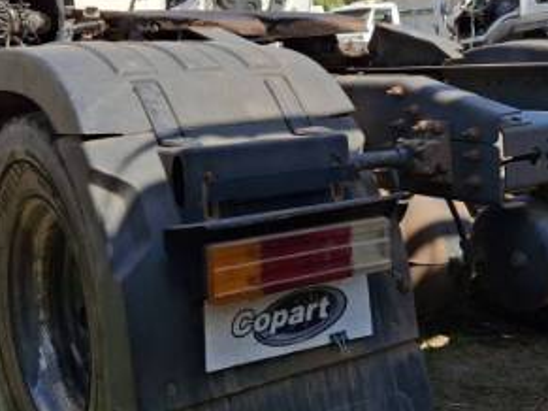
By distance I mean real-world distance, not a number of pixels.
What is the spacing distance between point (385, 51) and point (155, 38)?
96 cm

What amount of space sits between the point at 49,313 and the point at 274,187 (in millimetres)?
950

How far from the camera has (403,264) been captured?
2.15 metres

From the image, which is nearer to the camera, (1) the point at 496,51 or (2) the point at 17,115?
(2) the point at 17,115

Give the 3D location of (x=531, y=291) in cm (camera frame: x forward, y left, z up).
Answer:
(250, -70, -23)

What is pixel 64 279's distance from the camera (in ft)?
8.52

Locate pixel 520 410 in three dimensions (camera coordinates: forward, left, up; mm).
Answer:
(2802, -738, -606)

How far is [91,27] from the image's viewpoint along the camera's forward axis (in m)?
4.32

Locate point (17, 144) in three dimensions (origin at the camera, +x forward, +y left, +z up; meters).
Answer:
(2.36, 0.64, 0.16)

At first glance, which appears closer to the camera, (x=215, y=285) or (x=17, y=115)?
(x=215, y=285)

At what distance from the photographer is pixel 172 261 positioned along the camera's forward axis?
1.93 m

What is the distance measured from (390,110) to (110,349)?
1.20m

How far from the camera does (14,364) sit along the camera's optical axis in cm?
266

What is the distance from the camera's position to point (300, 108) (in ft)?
7.39

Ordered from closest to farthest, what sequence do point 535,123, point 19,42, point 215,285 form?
point 215,285 → point 535,123 → point 19,42

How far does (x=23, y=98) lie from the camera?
244cm

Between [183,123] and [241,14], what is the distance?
1.82m

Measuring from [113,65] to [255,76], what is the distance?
0.35m

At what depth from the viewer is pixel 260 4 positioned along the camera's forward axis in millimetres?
7371

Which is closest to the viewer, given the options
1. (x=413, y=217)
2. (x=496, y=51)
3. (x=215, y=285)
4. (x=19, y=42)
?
(x=215, y=285)

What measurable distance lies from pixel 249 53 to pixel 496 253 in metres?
0.88

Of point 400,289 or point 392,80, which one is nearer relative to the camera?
point 400,289

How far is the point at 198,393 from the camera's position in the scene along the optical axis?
1935mm
